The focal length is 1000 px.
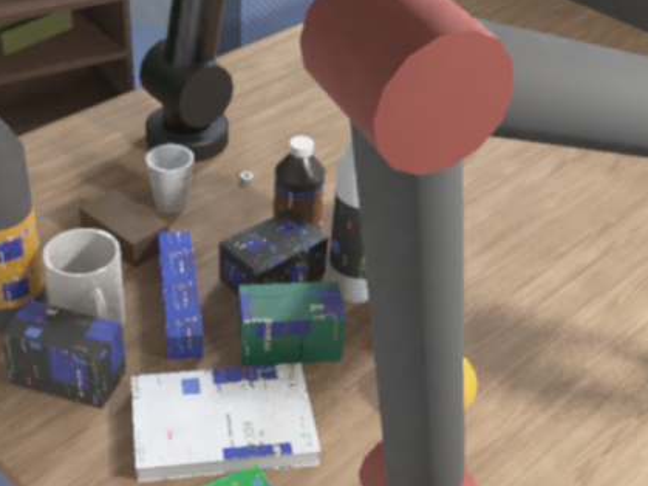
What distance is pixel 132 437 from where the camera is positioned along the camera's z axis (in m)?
1.096

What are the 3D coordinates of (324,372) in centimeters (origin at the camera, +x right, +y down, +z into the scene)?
(0.0, 15.5, 119.5)

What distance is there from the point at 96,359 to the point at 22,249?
6.83 inches

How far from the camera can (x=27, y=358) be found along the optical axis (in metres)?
1.109

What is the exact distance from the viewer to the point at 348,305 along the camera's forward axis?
129.2cm

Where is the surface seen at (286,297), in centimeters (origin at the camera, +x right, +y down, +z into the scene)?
(-4.4, 6.5, 118.8)

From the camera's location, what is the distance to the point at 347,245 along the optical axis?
124.5cm

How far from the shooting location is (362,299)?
1296 millimetres

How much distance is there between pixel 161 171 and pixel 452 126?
0.870 metres

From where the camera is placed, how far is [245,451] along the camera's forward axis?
3.487 feet

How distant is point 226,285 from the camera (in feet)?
4.281

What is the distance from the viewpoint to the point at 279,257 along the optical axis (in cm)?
125.9

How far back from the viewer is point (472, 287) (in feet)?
4.390

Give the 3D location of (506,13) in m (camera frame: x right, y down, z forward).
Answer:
(0.357, -0.449, 1.997)
